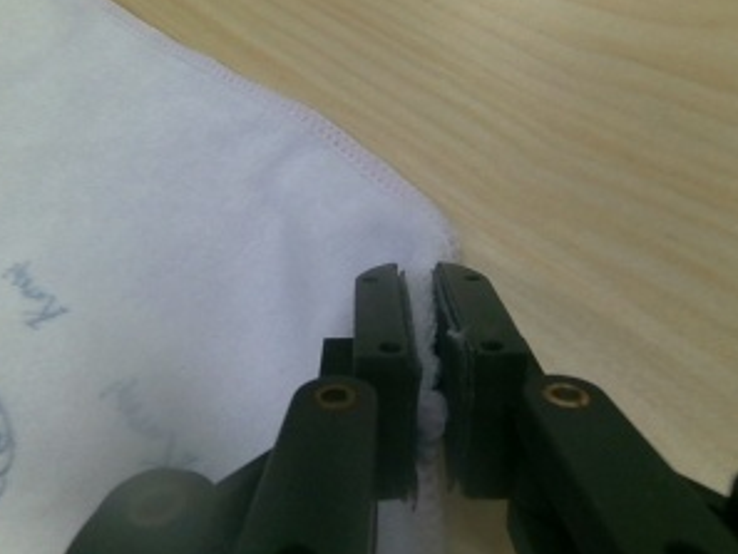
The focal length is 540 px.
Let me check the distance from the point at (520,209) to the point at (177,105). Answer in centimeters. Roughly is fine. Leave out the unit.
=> 12
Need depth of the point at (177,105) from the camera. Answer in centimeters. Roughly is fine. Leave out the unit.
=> 18
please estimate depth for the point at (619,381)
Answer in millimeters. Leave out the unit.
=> 112
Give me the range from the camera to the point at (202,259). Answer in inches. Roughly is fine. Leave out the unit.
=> 6
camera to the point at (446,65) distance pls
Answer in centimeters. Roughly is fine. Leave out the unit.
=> 16
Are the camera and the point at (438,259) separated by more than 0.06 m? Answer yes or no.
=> yes
